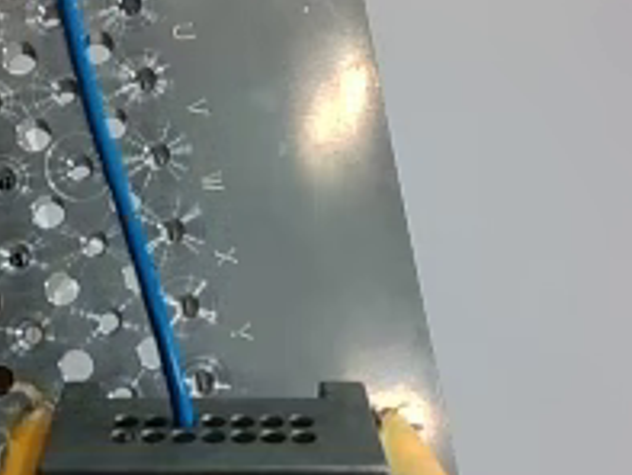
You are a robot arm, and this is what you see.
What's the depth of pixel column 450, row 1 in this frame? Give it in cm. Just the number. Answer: 28.1
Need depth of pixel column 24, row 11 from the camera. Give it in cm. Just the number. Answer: 24.6
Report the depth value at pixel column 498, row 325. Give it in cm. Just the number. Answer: 27.3
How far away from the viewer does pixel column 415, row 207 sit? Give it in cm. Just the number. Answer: 27.1
